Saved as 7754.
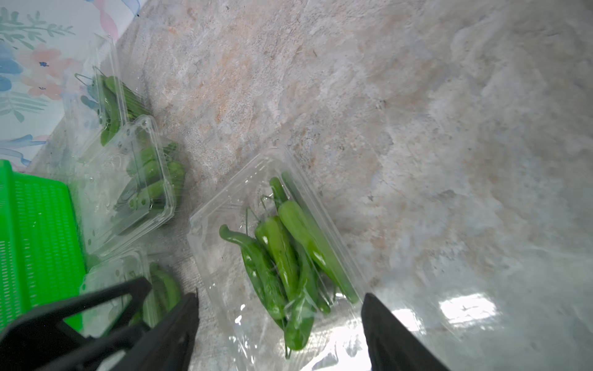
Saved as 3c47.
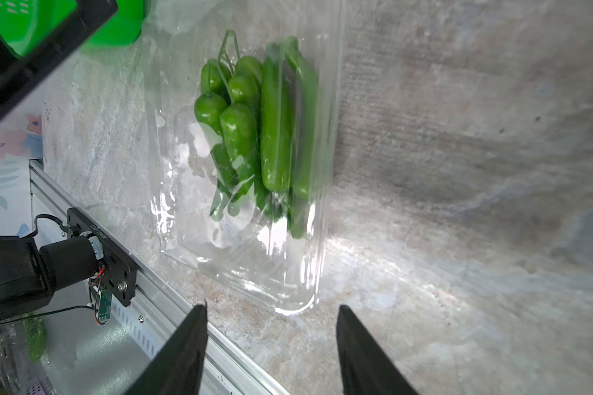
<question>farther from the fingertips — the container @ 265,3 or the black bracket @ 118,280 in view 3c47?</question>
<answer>the black bracket</answer>
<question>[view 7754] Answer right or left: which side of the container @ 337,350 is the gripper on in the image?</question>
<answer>left</answer>
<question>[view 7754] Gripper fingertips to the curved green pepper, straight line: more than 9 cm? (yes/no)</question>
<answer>yes</answer>
